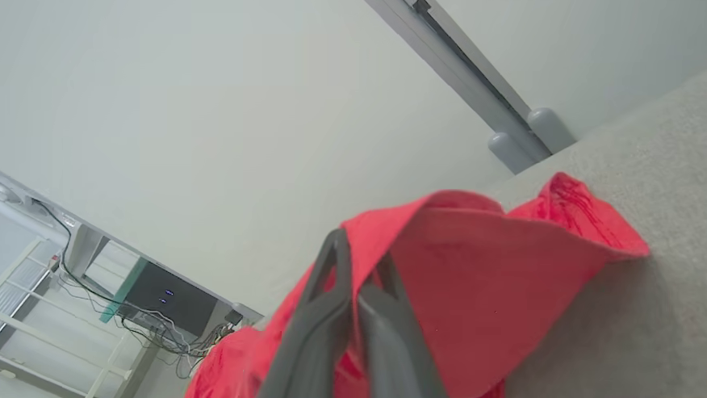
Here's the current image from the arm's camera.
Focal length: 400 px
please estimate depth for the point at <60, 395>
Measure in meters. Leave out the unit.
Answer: 2.296
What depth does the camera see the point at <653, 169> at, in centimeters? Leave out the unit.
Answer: 25.6
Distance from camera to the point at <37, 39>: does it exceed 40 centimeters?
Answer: yes
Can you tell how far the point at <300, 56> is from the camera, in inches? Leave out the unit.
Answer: 24.9
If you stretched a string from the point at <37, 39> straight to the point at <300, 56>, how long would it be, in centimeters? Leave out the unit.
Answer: 49.4
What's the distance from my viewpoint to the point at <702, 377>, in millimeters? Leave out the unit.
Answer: 168
